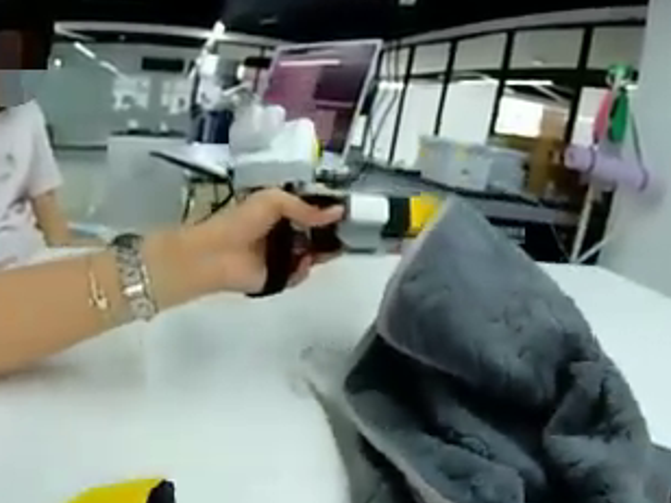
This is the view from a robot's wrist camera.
The depth at the surface at (160,458) is 0.25 m.
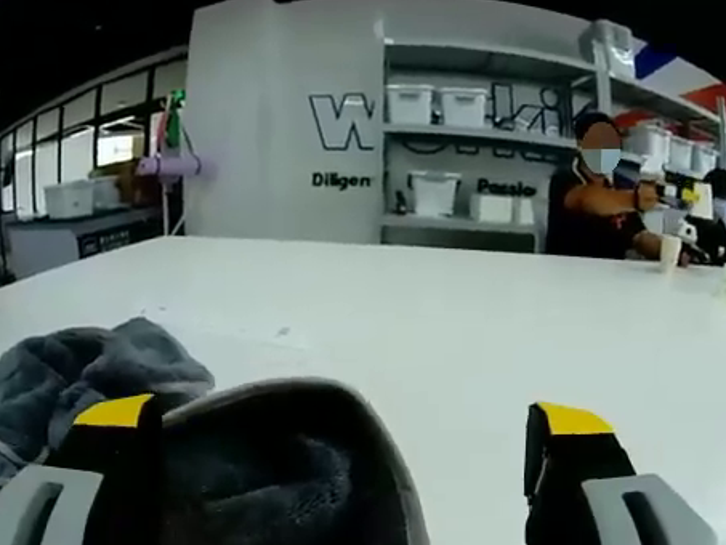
The depth at the surface at (117,321) is 0.39 m.
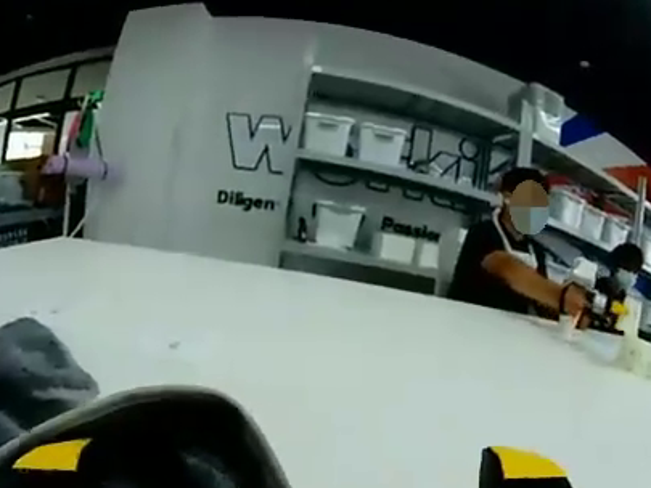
The depth at the surface at (103,65) is 2.80 m.
